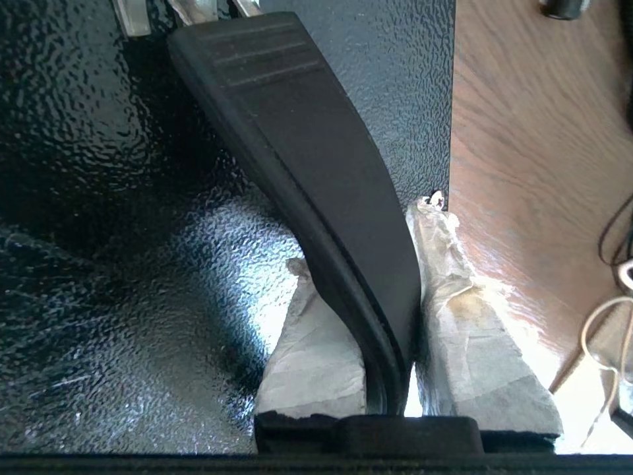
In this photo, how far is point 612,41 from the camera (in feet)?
1.546

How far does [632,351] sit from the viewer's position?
2.483ft

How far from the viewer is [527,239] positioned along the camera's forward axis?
54.3 centimetres

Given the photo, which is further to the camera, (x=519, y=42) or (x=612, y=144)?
(x=612, y=144)

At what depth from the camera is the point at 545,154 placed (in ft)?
1.663

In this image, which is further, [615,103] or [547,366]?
[547,366]

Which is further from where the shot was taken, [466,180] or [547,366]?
[547,366]

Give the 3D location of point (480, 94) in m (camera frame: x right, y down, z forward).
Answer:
(0.172, -0.150, 0.436)

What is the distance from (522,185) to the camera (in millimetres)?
508

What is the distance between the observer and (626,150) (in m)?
0.561

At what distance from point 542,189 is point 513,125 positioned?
0.107 m

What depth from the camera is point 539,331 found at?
0.624 metres

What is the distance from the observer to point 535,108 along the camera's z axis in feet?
1.562

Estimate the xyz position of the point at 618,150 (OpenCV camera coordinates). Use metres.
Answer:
(0.414, -0.120, 0.554)

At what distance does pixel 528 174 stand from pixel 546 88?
0.328 ft

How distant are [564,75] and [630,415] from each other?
0.733 meters

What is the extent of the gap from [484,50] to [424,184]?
14.7 cm

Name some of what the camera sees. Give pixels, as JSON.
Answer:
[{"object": "case", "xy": [54, 231]}]
